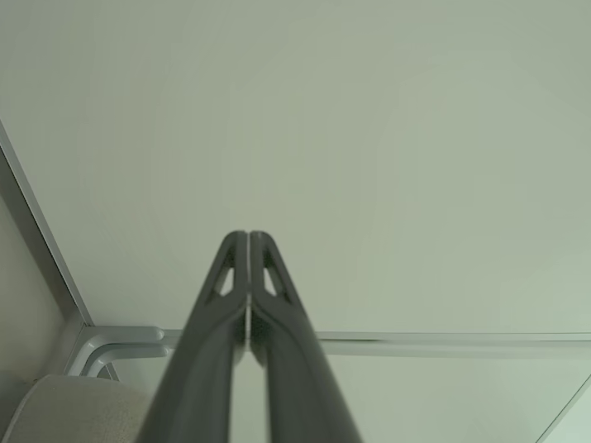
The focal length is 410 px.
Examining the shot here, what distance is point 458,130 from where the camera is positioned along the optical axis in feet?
1.936

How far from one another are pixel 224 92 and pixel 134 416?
1.653 feet

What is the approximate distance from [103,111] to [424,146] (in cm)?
46.3

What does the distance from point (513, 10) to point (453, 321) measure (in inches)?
22.00

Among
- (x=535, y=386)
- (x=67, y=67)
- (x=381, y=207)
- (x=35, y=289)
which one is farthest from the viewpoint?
(x=535, y=386)

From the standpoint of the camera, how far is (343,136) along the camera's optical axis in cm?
59.3

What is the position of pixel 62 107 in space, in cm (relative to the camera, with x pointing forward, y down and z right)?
(54.2, -16.7, -33.6)

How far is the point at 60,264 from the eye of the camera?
72.6cm

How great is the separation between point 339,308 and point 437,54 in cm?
48.2

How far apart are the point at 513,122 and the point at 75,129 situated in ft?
2.028

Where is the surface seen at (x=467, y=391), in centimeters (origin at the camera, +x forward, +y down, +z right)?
(97.6, 38.9, 39.1)

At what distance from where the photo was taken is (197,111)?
56.0cm

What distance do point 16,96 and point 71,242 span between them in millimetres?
275

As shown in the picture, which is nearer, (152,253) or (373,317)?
(152,253)

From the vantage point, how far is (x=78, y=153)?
58.6cm

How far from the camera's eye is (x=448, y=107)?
0.570 metres

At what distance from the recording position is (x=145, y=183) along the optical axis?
2.052ft

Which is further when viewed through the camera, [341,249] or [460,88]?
[341,249]

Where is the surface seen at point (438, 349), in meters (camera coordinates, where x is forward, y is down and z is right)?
(0.876, 0.263, 0.292)

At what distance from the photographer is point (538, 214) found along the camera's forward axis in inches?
26.56

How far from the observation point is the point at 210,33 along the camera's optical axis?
1.641 ft

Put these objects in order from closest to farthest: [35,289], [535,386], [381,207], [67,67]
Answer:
[67,67], [381,207], [35,289], [535,386]

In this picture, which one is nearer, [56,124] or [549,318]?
[56,124]
